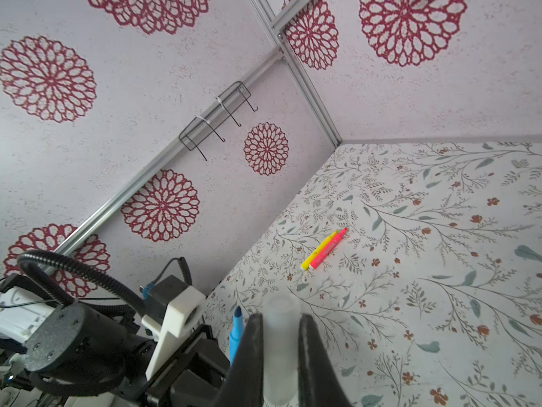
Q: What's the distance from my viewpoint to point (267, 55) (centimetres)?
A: 70.4 centimetres
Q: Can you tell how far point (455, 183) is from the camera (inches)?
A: 16.8 inches
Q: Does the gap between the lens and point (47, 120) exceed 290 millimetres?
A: Yes
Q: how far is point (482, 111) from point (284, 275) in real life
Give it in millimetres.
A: 549 millimetres
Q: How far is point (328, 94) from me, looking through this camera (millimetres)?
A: 751 millimetres
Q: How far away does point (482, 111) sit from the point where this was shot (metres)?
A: 0.446 metres
